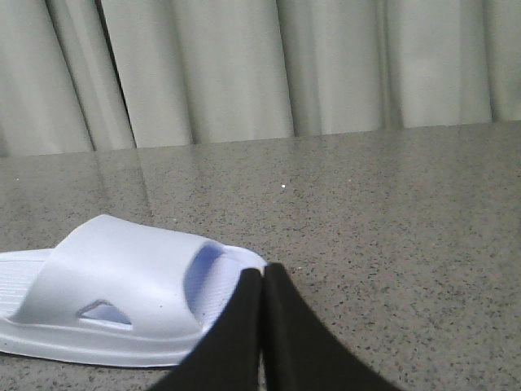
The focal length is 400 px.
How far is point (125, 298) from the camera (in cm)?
21.5
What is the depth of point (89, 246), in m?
0.23
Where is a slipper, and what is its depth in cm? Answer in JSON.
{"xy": [127, 293], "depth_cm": 21.6}
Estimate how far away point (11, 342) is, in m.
0.23
